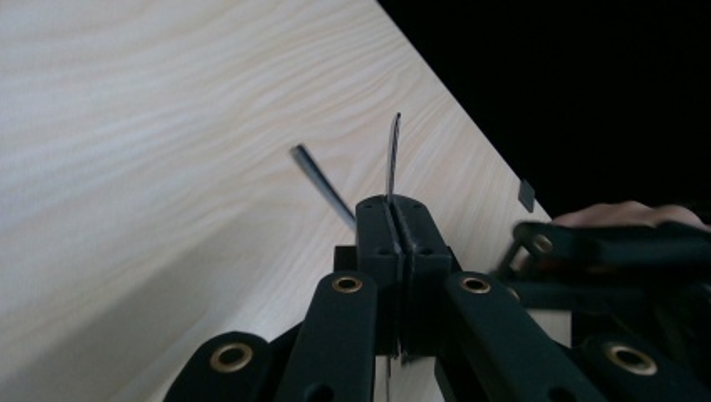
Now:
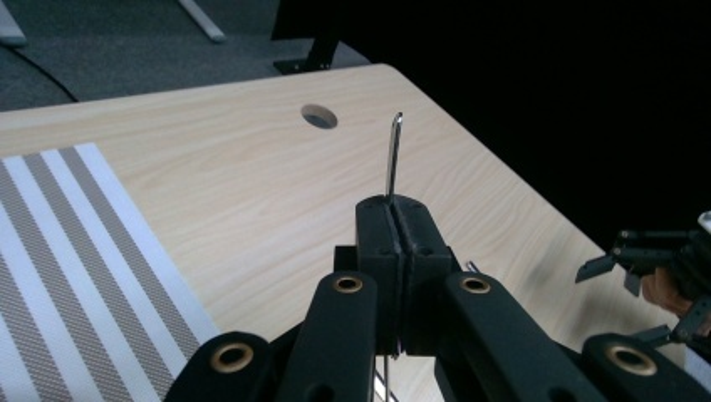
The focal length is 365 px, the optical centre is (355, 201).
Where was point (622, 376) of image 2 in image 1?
on the gripper
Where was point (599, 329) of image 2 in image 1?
[492, 258]
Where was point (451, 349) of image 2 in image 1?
on the gripper
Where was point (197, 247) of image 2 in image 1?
out of view
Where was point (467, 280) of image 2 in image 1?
on the gripper
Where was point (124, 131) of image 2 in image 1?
out of view
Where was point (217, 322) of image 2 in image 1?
out of view
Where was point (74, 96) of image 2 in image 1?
out of view
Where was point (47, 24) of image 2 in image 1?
out of view
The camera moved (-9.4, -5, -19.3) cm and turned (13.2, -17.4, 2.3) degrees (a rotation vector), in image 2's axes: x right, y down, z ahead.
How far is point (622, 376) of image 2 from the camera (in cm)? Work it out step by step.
Same point in image 1: it moves with the camera, so can't triangulate
Estimated depth ≈ 5.0 cm
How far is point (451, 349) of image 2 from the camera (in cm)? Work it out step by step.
Same point in image 1: it moves with the camera, so can't triangulate
Estimated depth ≈ 7.2 cm
